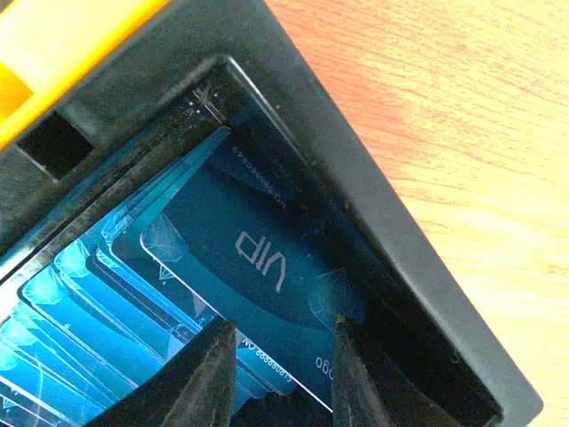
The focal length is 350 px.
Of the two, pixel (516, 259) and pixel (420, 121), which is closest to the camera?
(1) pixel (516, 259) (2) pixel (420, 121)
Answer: 2
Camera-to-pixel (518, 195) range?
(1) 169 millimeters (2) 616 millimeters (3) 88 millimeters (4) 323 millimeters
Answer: 1
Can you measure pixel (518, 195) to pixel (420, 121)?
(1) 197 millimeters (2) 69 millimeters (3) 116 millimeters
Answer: 2
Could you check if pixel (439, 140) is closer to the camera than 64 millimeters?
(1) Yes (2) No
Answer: 2
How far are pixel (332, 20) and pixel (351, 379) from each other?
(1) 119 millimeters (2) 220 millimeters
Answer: 1
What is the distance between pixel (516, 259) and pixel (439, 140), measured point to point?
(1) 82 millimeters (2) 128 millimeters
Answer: 1
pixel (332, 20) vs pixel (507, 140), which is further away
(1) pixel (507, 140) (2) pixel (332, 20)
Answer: 1
